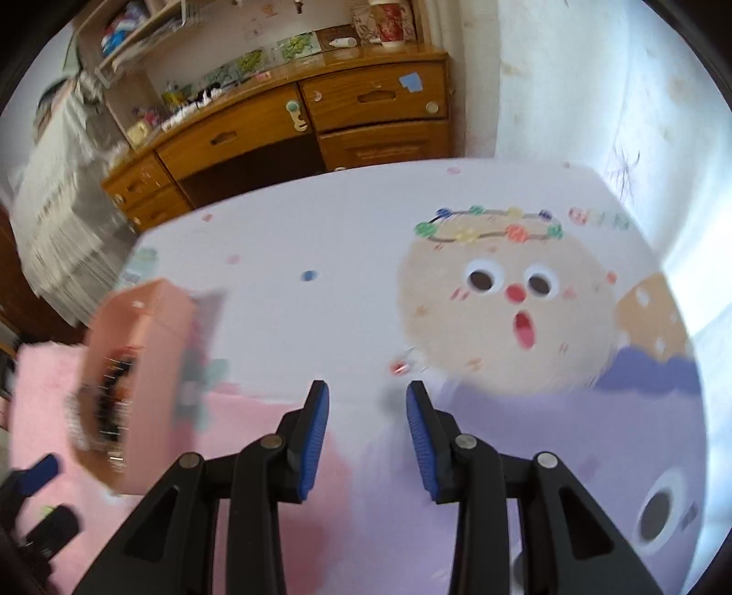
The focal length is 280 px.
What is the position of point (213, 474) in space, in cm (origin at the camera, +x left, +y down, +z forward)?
(4.6, 4.8, 6.5)

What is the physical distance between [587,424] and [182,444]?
0.929 ft

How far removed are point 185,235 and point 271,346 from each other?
23.0cm

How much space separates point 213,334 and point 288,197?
0.165 m

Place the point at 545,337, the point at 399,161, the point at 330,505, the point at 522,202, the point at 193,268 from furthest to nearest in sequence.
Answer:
the point at 399,161, the point at 193,268, the point at 522,202, the point at 545,337, the point at 330,505

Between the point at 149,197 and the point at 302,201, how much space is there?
0.874 metres

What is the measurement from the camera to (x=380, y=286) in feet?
0.652

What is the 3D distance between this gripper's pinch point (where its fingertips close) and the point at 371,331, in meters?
0.060

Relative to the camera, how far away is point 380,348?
0.176 m

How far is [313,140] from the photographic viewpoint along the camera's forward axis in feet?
2.040

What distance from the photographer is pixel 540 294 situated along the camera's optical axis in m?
0.172

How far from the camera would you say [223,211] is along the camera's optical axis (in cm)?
29.6

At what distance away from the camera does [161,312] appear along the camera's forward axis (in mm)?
178

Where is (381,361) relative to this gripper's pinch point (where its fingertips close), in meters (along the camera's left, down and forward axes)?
(-0.008, -0.008, 0.042)

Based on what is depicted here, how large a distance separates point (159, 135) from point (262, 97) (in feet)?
1.202

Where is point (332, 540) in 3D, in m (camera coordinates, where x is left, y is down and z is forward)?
(0.020, 0.129, 0.122)

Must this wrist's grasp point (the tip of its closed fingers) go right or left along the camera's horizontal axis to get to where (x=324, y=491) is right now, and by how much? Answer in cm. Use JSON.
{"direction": "left", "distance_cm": 2.6}

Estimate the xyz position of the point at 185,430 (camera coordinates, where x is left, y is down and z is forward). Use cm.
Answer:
(14.1, 8.9, 17.0)

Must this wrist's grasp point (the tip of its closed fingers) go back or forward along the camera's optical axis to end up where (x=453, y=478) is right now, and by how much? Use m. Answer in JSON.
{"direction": "back", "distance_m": 0.063}

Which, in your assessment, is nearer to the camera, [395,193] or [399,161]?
[395,193]

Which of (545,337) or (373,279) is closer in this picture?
(545,337)

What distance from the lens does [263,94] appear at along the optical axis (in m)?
0.478

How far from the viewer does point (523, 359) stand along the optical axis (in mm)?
153

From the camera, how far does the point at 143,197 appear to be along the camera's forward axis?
68.9cm

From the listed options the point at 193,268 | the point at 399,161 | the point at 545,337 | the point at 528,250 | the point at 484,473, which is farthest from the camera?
the point at 399,161

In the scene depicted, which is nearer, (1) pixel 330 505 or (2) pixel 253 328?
(1) pixel 330 505

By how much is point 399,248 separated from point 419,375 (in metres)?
0.101
